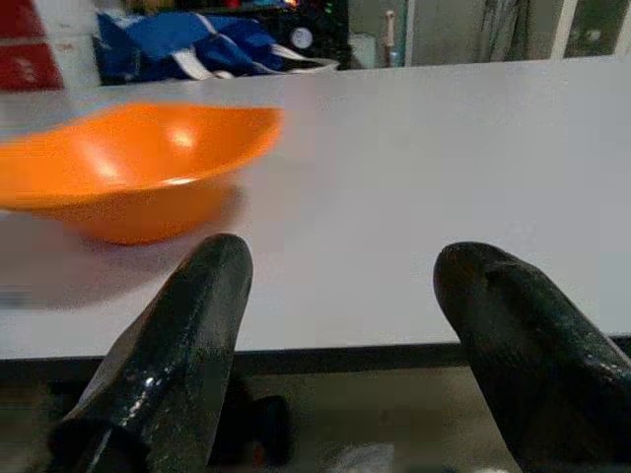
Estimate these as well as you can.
Would pixel (362, 179) be farther from the viewpoint than pixel (165, 311)? True or false?
Answer: True
90 millimeters: is pixel (206, 354) farther than that from the camera? True or false?
Answer: False
Compute the depth of pixel (20, 346) in camera coordinates. Answer in mm. Digits only.
Answer: 179
Checking: how far is pixel (382, 336) from my camera right now (mm)? Digits only.
Answer: 170
Say the depth of pixel (311, 74). Answer in mm. Digits only.
Answer: 736
Report the depth value at pixel (391, 192). Answer in mm. Digits only.
Answer: 289
In three-dimensional space, how far apart are pixel (391, 192) and pixel (165, 311) (mm)? Digits only.
Answer: 241
